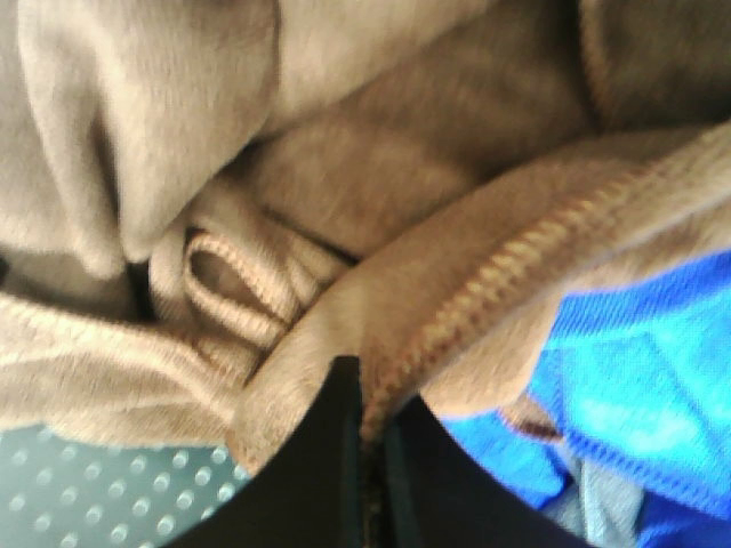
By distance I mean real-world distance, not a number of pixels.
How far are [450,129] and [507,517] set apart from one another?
0.309 ft

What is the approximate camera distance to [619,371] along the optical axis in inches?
6.03

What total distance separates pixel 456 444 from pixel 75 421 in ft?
0.461

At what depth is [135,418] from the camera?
17.9 centimetres

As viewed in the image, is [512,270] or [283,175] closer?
[512,270]

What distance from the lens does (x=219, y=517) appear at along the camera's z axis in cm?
6.4

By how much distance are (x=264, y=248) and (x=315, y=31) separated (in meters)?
0.054

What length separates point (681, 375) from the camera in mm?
147

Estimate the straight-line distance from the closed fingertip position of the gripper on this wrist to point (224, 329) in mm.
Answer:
53

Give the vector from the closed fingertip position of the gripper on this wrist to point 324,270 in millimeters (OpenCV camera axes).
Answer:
(-10, -26, 27)

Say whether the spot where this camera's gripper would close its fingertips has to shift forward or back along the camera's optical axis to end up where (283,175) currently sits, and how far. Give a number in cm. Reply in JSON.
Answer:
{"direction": "forward", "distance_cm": 2.8}

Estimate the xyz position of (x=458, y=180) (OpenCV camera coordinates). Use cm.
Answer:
(2.3, -1.7, 13.7)

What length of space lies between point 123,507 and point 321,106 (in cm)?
15.2

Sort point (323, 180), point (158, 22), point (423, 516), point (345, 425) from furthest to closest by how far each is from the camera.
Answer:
1. point (323, 180)
2. point (158, 22)
3. point (345, 425)
4. point (423, 516)

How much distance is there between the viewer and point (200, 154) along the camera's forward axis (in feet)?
0.422

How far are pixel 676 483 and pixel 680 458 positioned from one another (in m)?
0.010

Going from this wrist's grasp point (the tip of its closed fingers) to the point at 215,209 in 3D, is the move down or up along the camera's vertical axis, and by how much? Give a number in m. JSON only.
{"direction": "up", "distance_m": 0.042}

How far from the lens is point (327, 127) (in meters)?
0.144

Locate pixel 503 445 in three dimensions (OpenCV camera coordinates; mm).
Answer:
(48, 67, 195)

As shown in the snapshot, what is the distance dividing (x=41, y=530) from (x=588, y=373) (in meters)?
0.180

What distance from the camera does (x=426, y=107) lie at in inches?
5.41

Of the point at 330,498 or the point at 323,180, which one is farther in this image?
the point at 323,180

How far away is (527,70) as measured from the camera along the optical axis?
0.431 feet

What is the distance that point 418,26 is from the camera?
12.8cm

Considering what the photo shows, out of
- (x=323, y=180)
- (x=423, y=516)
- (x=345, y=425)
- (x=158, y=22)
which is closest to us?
(x=423, y=516)

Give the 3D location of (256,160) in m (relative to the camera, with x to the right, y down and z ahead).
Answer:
(-0.029, -0.024, 0.151)

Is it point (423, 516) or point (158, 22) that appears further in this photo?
point (158, 22)
